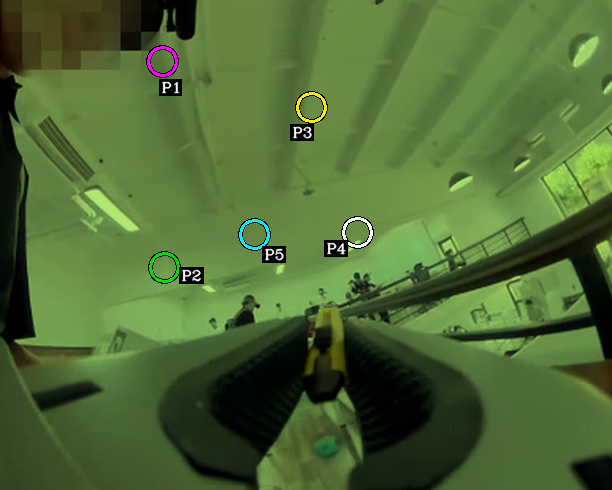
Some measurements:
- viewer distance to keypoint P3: 3.23 metres
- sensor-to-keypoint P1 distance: 1.82 metres
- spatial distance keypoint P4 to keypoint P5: 2.12 metres
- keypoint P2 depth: 4.25 metres
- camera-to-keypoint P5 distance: 4.66 metres
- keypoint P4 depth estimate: 5.02 metres
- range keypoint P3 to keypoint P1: 2.13 metres
